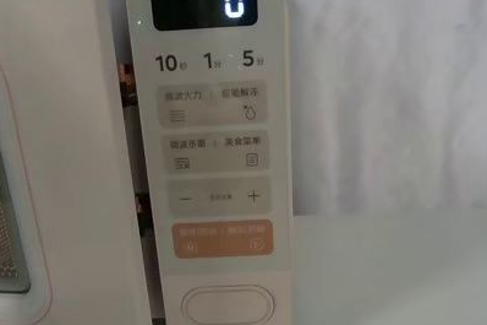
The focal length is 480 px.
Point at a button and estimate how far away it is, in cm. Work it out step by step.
Location: (230, 303)
Edge pixels: (183, 307), (274, 303)
Apparent size = √((274 − 183)² + (307 − 303)²) = 91 px
True size ≈ 5.7 cm
Distance = focal length × true size / apparent size = 480 × 5.7 / 91 = 30.1 cm
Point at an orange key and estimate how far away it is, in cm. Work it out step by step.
Location: (224, 242)
Edge pixels: (173, 241), (272, 236)
Apparent size = √((272 − 173)² + (241 − 236)²) = 99 px
True size ≈ 5.8 cm
Distance = focal length × true size / apparent size = 480 × 5.8 / 99 = 28.1 cm
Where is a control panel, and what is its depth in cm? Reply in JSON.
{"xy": [212, 141], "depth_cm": 26.4}
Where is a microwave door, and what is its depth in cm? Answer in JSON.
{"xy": [55, 79], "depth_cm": 21.9}
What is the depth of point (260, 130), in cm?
26.1
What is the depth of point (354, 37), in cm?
54.8
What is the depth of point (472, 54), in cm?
54.7
